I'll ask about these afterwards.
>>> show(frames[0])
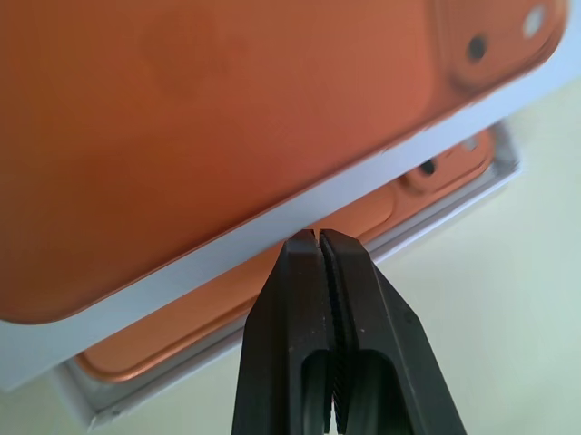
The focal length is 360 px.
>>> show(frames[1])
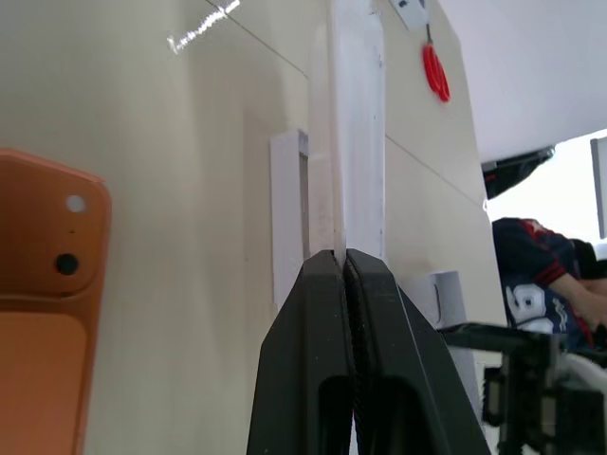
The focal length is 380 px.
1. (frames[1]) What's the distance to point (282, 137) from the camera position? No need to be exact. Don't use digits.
two hundred thirty-five millimetres
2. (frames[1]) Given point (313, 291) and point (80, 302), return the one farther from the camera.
point (80, 302)
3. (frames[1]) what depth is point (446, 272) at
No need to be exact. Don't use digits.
four hundred millimetres
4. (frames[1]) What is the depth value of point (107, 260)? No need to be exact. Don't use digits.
one hundred forty-five millimetres
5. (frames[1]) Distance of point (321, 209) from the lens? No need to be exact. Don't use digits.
one hundred three millimetres
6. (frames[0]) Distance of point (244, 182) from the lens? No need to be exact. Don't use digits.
eighty-five millimetres
